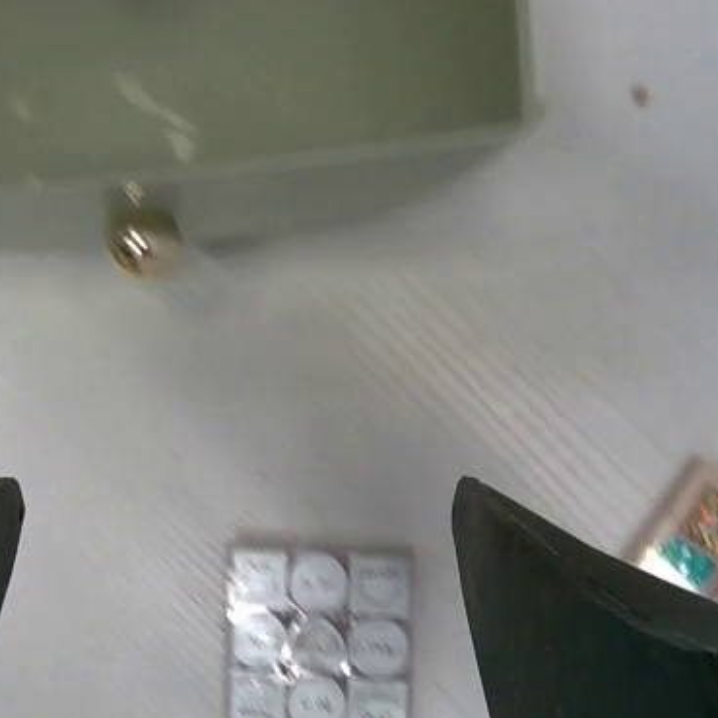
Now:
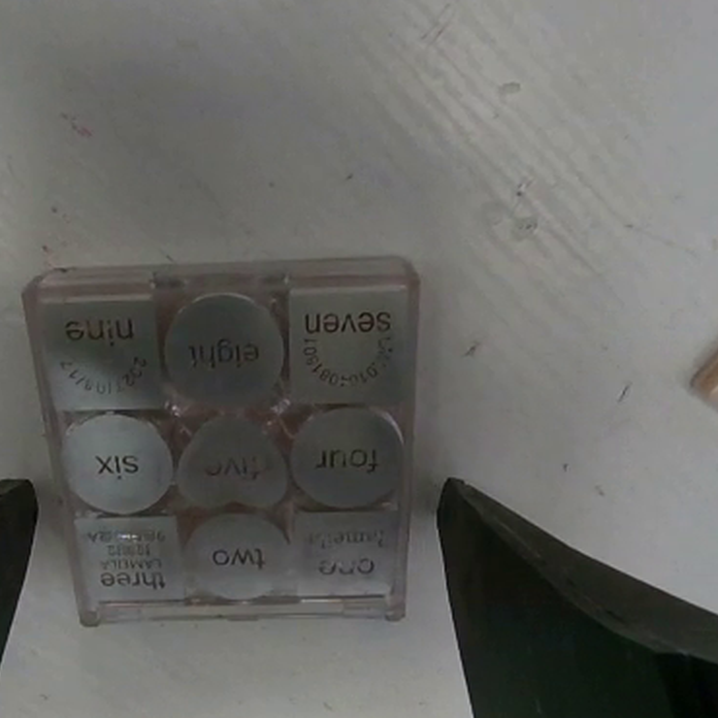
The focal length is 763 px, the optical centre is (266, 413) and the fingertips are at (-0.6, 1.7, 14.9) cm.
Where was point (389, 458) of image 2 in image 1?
[401, 650]
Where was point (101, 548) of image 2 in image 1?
[243, 690]
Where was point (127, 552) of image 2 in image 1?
[256, 694]
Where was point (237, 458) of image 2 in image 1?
[321, 643]
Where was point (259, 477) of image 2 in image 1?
[331, 654]
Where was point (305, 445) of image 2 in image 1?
[357, 638]
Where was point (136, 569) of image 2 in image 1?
[260, 706]
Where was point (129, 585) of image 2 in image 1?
[254, 717]
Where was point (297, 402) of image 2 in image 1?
[353, 613]
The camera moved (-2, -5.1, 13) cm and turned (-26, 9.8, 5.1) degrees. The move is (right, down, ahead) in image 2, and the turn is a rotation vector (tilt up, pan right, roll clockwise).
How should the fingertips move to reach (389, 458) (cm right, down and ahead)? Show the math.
Match in image 1: (401, 650)
Lens distortion: small
Without the rotation = (401, 650) rotated by (26, -9.8, -5.1) degrees = (269, 288)
Parallax in y = 288 − 458 = -170 px
Pixels from centre = 288 − 413 = -125 px
Depth = (focal length × move down − pixels from centre × move ahead) ÷ parallax = (763 × (-5.1) − (-125) × 13) ÷ (-170) = (-3891.3 − (-1625)) ÷ (-170) = -2266.3 ÷ (-170) = 13.3 cm
Right of the camera = (x − centre x) × depth ÷ focal length = (389 − 266) × 13.3 ÷ 763 = 2.1 cm
Down from the camera = (y − centre y) × depth ÷ focal length = (458 − 413) × 13.3 ÷ 763 = 0.8 cm
From the fingertips = (right, down, depth) − fingertips = (2.1, 0.8, 13.3) − (-0.6, 1.7, 14.9) = (2.7, -0.9, -1.6) cm
Between the fingers? maybe
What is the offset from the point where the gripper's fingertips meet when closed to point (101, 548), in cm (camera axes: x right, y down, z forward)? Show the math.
Match in image 1: (243, 690)
Lens distortion: small
Without the rotation = (243, 690) rotated by (26, -9.8, -5.1) degrees = (122, 340)
Parallax in y = 340 − 548 = -208 px
Pixels from centre = 340 − 413 = -73 px
Depth = (focal length × move down − pixels from centre × move ahead) ÷ parallax = (763 × (-5.1) − (-73) × 13) ÷ (-208) = (-3891.3 − (-949)) ÷ (-208) = -2942.3 ÷ (-208) = 14.1 cm
Right of the camera = (x − centre x) × depth ÷ focal length = (101 − 266) × 14.1 ÷ 763 = -3.0 cm
Down from the camera = (y − centre y) × depth ÷ focal length = (548 − 413) × 14.1 ÷ 763 = 2.5 cm
From the fingertips = (right, down, depth) − fingertips = (-3.0, 2.5, 14.1) − (-0.6, 1.7, 14.9) = (-2.4, 0.8, -0.8) cm
Between the fingers? maybe
